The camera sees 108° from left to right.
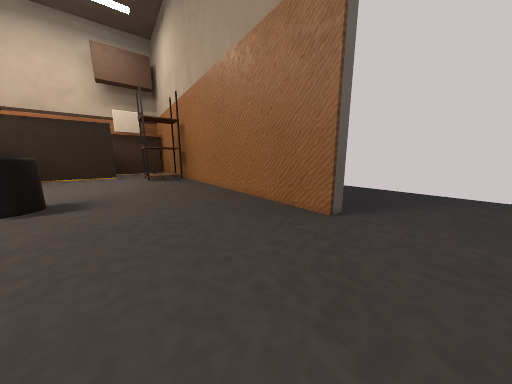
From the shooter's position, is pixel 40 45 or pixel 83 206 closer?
pixel 83 206

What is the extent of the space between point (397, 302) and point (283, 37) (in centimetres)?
153.0

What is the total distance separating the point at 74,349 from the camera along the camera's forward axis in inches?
13.05

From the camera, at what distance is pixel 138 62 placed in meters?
4.188

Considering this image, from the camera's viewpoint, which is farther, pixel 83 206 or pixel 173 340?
pixel 83 206

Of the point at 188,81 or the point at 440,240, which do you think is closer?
the point at 440,240

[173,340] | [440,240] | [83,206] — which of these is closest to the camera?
[173,340]

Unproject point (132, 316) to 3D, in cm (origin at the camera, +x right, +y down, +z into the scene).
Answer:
(-26.5, 26.8, 40.1)

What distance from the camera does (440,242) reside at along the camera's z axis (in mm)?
751

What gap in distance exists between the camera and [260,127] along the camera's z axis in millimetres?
1534

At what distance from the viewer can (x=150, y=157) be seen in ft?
14.623

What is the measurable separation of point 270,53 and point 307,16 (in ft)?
1.088

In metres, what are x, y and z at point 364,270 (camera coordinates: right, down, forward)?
(0.328, 0.238, 0.564)

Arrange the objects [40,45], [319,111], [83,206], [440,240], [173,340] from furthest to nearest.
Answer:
[40,45] → [83,206] → [319,111] → [440,240] → [173,340]

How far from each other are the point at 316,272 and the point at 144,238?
2.288 feet

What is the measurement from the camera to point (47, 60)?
3654 mm

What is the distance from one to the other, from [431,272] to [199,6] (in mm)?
3239

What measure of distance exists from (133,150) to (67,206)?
134.34 inches

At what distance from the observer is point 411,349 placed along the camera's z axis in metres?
0.331

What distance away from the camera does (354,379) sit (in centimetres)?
28.6

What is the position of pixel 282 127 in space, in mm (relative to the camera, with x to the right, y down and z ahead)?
(190, -463, 1338)

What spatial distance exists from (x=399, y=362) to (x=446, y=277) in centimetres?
37.8

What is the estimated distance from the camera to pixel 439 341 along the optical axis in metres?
0.345
